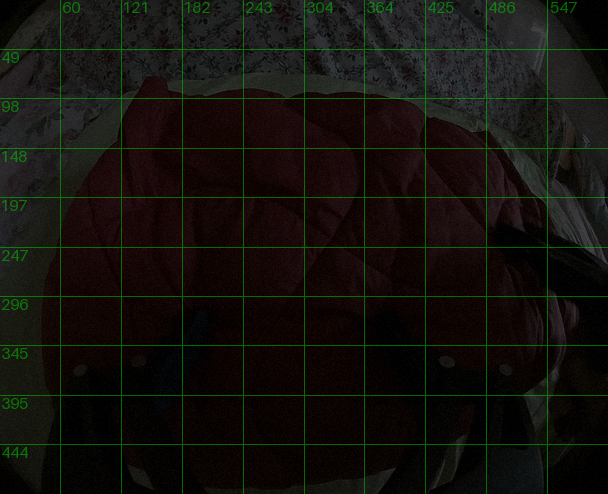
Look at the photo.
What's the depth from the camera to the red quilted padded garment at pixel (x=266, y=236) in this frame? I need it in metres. 0.109 m.
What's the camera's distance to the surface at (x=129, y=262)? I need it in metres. 0.102 m.
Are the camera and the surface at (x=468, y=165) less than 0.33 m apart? Yes.
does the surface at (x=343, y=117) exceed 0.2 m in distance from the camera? No.
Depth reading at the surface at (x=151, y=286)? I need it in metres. 0.101 m.
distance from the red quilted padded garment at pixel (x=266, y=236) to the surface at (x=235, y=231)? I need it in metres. 0.015 m.
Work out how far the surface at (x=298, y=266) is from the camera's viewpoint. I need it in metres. 0.107 m.
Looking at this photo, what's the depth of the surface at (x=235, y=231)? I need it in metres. 0.109 m.
